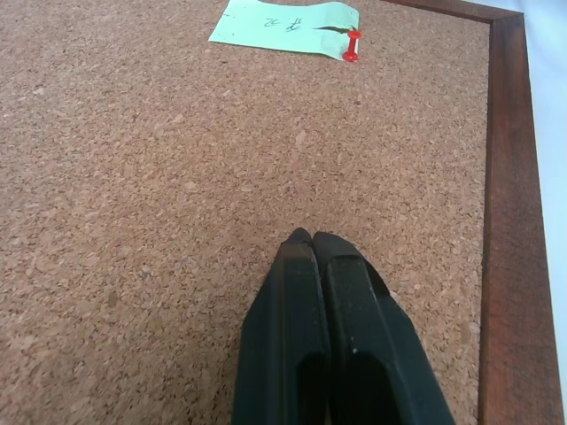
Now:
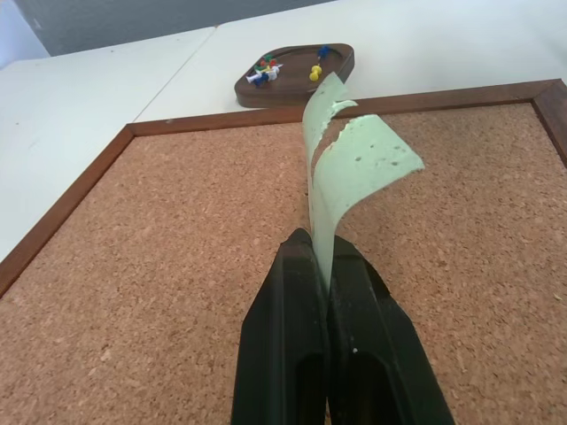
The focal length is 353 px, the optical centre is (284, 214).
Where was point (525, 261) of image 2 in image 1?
[422, 117]
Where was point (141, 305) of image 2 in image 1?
[87, 66]
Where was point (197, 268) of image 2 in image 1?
[148, 55]
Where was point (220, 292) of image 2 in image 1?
[163, 74]
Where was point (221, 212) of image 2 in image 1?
[186, 23]
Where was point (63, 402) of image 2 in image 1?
out of view
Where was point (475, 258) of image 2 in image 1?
[385, 106]
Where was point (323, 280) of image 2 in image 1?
on the gripper
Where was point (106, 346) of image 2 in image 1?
[45, 86]
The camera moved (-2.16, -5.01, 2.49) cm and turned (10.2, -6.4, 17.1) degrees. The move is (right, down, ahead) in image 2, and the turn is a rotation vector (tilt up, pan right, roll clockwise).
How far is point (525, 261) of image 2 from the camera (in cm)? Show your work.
In image 1: (422, 117)
Lens distortion: small
Without the rotation = (422, 117) rotated by (-10.2, 6.4, -17.1) degrees = (436, 137)
Shift in y = 137 - 261 = -124 px
Pixels from centre = 137 - 214 = -77 px
Depth = (focal length * move down - pixels from centre * move ahead) / shift = (353 * (-5.01) - (-77) * 2.49) / (-124) = (-1768.53 - (-191.73)) / (-124) = -1576.8 / (-124) = 12.7 cm
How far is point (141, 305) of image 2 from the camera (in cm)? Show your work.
In image 1: (87, 66)
Lens distortion: small
Without the rotation = (87, 66) rotated by (-10.2, 6.4, -17.1) degrees = (120, 192)
Shift in y = 192 - 305 = -113 px
Pixels from centre = 192 - 214 = -22 px
Depth = (focal length * move down - pixels from centre * move ahead) / shift = (353 * (-5.01) - (-22) * 2.49) / (-113) = (-1768.53 - (-54.78)) / (-113) = -1713.75 / (-113) = 15.2 cm
